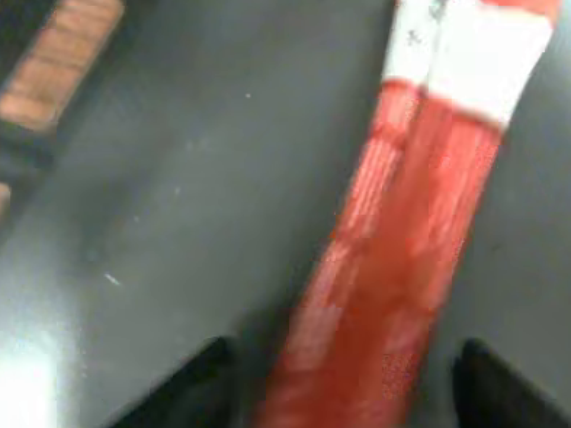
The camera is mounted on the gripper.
> Find the real distance, not the image one, between point x=236, y=13 and the red packet at x=408, y=228. Answer in centimeters.
about 5.8 centimeters
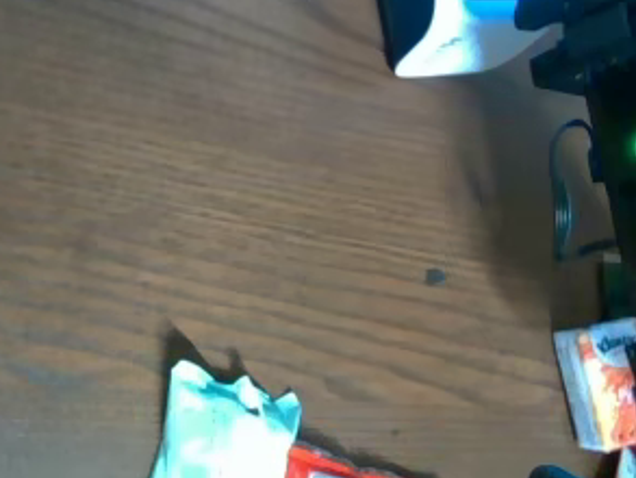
> Find the real distance, not the image one, between point x=248, y=224 and point x=354, y=83. Answer in centimeters.
about 11.7 centimeters
